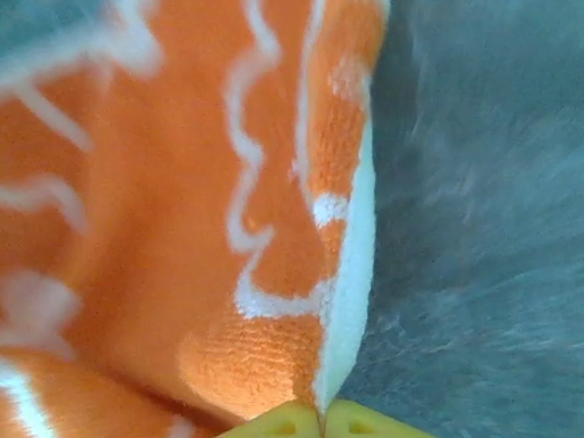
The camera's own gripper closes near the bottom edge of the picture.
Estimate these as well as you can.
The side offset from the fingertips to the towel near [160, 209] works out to 0.059 m to the left.
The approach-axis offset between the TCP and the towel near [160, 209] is 0.102 m.
